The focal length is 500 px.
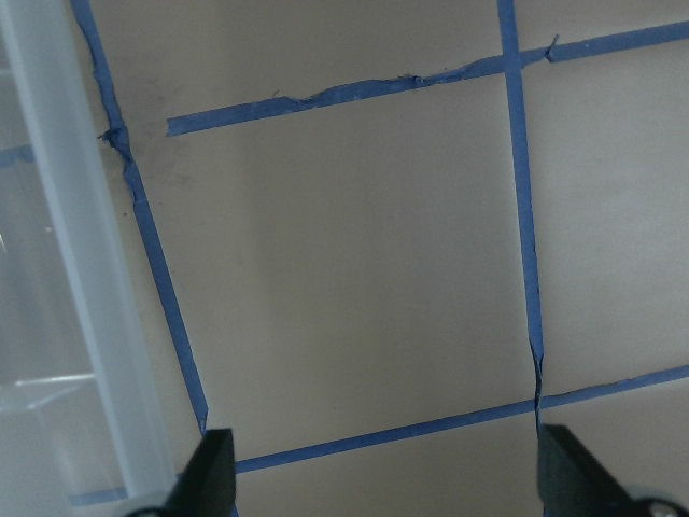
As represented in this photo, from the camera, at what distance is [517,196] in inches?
12.77

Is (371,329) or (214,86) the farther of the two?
(371,329)

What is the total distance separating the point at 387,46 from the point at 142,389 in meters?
0.273

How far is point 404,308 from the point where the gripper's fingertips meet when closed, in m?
0.182

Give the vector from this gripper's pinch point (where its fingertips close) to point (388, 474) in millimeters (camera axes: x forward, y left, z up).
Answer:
(213, -17, -104)

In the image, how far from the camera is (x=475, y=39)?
0.973ft

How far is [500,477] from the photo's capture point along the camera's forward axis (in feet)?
1.252

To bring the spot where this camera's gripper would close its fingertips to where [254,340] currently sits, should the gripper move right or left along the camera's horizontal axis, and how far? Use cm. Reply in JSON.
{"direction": "left", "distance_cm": 7.6}

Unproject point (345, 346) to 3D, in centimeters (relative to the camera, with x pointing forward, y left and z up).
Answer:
(34.3, 0.4, -6.3)

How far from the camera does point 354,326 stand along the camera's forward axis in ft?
1.113

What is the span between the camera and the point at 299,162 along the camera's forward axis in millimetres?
308

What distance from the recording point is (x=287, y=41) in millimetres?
289

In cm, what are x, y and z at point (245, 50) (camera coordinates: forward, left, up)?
(28.8, 6.1, 11.9)

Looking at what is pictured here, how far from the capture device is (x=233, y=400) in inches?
13.65

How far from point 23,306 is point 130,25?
0.616 feet

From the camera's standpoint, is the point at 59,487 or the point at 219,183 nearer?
the point at 219,183

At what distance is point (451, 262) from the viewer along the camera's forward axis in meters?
0.333

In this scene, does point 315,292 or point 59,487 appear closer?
point 315,292

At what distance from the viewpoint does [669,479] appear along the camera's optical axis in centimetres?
39.6

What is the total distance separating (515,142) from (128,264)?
0.257m

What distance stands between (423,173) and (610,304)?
0.166 meters

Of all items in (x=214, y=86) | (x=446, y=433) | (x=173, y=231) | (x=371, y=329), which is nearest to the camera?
(x=214, y=86)

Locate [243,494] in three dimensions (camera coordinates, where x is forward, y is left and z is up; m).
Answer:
(0.367, 0.079, -0.177)

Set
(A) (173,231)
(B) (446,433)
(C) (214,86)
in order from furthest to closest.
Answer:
(B) (446,433) → (A) (173,231) → (C) (214,86)

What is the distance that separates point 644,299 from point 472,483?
7.31 inches

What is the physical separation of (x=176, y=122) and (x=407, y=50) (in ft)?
0.473

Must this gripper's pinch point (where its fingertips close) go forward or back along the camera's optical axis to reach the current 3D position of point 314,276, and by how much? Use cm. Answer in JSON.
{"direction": "forward", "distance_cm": 16.8}
